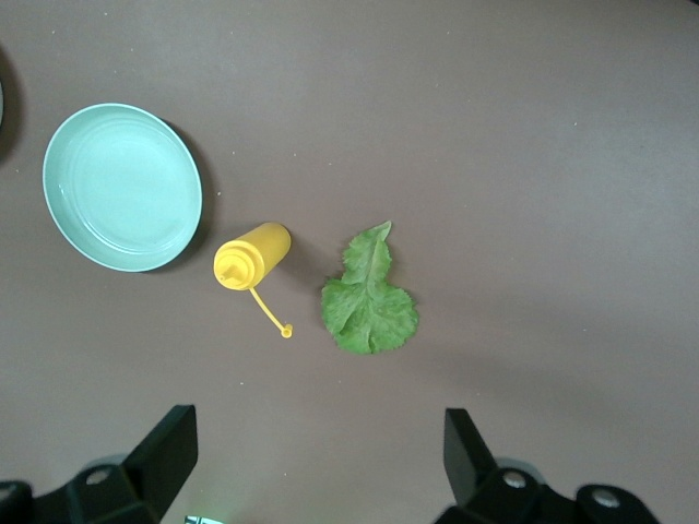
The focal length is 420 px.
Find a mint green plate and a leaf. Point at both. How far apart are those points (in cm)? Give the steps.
Mint green plate: at (122, 185), depth ≈ 52.0 cm
Leaf: at (369, 316), depth ≈ 52.5 cm
Difference in the image plane ≈ 34.6 cm
Depth difference = 52.5 - 52.0 = 0.5 cm
Straight-line distance = sqrt(difference in the image plane^2 + depth difference^2) = sqrt(34.6^2 + 0.5^2) = 34.6 cm
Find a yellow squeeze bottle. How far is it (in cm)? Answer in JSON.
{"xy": [244, 261], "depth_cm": 37.6}
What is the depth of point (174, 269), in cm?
54.6
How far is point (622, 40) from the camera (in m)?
0.44
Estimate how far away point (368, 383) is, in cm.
55.9
